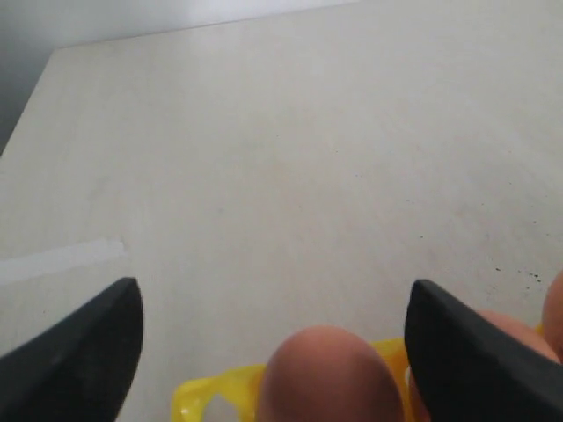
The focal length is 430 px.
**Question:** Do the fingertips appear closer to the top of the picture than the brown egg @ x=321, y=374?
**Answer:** Yes

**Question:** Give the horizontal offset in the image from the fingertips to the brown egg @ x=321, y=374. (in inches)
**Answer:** right: 0.4

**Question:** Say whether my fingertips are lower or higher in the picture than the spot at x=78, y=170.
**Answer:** Lower

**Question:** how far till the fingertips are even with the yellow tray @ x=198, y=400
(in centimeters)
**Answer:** 1.6

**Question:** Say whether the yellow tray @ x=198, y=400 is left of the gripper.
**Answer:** Yes

